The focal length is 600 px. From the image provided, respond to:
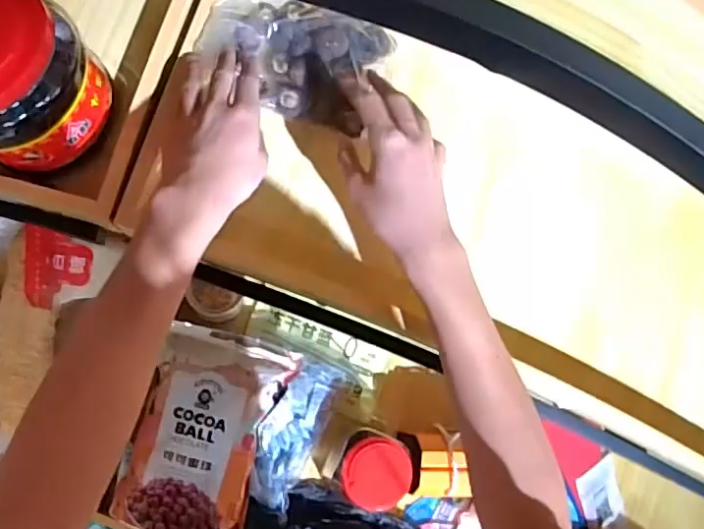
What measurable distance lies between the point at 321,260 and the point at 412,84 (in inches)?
8.50

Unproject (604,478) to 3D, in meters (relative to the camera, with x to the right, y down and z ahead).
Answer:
(0.474, 0.333, 0.962)

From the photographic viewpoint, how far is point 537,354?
59.0 cm

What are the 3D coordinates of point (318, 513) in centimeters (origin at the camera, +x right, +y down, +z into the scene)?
(-3.8, 36.7, 84.9)

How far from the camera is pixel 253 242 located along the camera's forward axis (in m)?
0.563

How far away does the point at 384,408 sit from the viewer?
92.3 centimetres

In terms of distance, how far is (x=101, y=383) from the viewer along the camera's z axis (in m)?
0.324

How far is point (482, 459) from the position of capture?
43.2 centimetres

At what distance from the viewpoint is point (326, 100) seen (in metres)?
0.570

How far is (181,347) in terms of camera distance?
81.5cm

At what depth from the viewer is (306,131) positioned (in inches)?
22.52

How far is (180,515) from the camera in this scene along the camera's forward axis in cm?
73.7

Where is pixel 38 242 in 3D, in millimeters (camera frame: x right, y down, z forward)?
(-430, -43, 760)
